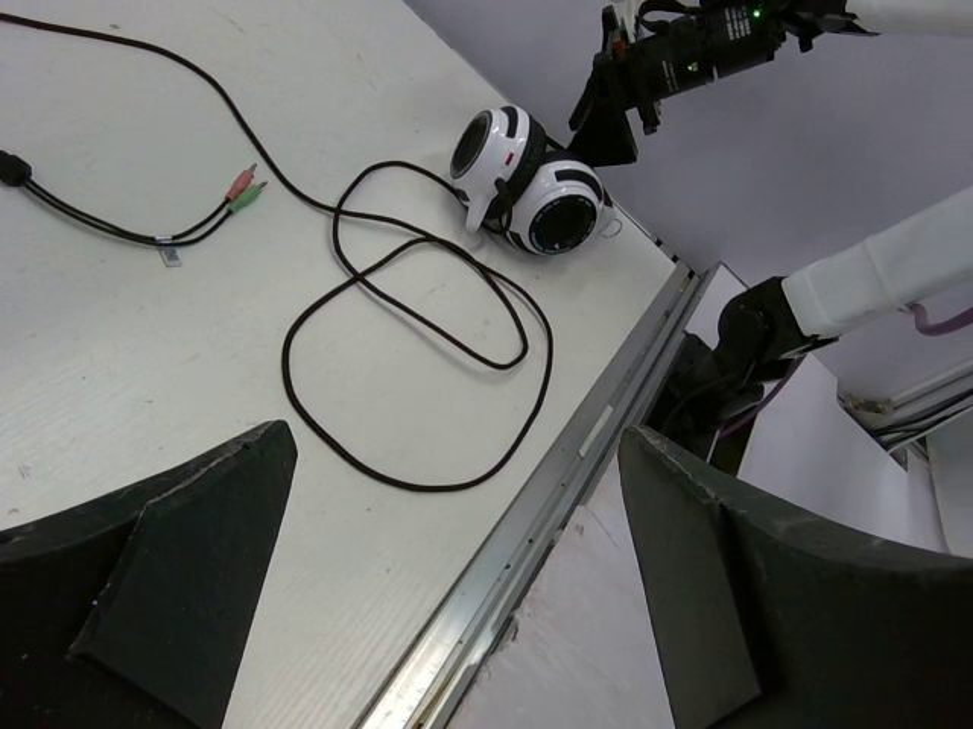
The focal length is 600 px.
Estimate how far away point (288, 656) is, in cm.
30.0
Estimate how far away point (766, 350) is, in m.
0.493
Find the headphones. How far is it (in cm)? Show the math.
Pixel: (535, 196)
Opposite edges: (461, 140), (581, 243)
Size in the image = sqrt((581 - 461)^2 + (243 - 140)^2) = 158 px
Actual size ≈ 14.5 cm
Distance from the camera = focal length * actual size / size in the image = 600 * 14.5 / 158 = 55.1 cm
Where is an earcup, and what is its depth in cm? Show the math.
Pixel: (535, 151)
Opposite edges: (503, 214), (542, 127)
Size in the image = sqrt((542 - 503)^2 + (214 - 127)^2) = 95 px
Actual size ≈ 8.5 cm
Distance from the camera = focal length * actual size / size in the image = 600 * 8.5 / 95 = 53.7 cm
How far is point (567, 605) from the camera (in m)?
0.397
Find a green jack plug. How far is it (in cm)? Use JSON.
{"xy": [251, 193], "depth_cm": 44.5}
